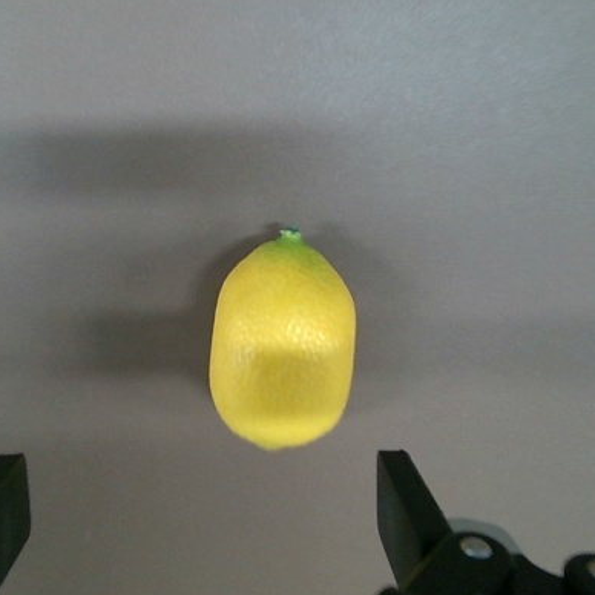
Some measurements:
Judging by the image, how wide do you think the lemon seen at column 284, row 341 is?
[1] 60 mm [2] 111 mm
[1] 60 mm
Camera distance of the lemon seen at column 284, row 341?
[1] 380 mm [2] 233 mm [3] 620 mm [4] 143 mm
[2] 233 mm
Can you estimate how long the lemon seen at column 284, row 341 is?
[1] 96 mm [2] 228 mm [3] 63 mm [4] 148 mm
[1] 96 mm
